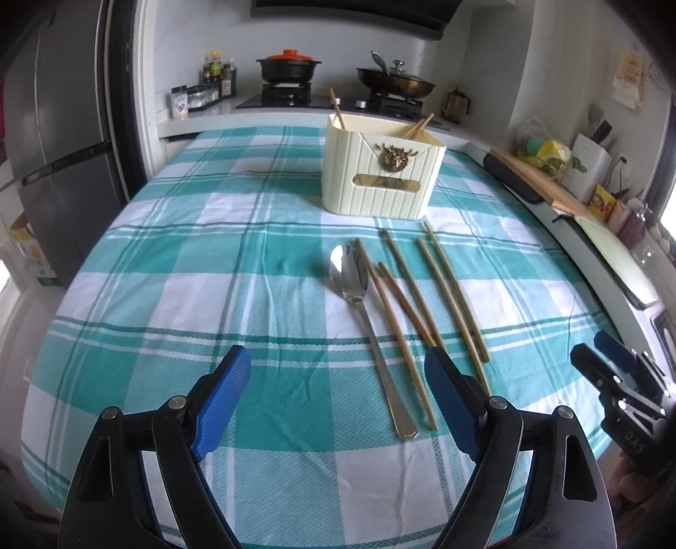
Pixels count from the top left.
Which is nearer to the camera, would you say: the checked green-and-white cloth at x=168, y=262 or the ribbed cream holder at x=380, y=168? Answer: the checked green-and-white cloth
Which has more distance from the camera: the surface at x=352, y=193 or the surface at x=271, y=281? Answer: the surface at x=352, y=193
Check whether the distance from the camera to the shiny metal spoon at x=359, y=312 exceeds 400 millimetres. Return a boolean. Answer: false
